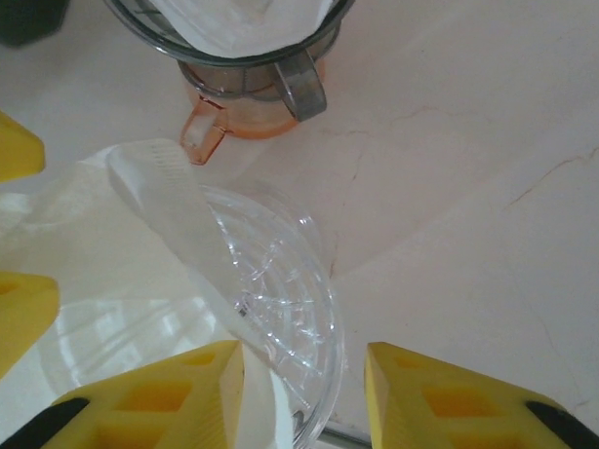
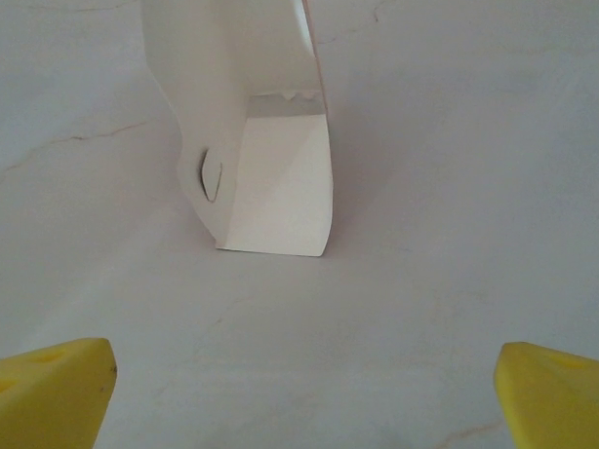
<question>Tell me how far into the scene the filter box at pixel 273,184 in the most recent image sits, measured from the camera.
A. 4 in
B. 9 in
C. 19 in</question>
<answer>B</answer>
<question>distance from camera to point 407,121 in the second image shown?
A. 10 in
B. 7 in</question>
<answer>A</answer>
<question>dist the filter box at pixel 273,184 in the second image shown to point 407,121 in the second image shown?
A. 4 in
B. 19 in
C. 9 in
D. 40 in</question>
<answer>A</answer>
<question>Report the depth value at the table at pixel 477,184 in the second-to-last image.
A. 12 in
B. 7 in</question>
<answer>A</answer>
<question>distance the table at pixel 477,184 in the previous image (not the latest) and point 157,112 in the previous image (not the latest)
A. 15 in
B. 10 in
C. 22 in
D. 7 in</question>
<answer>B</answer>
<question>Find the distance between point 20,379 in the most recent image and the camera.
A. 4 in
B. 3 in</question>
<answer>B</answer>
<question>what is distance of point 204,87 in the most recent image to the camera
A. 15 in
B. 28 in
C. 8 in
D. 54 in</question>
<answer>C</answer>
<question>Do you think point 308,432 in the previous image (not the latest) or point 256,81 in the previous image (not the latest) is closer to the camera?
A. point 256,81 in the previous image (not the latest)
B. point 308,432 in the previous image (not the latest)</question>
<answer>A</answer>
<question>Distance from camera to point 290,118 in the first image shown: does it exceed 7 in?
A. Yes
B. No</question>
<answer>A</answer>
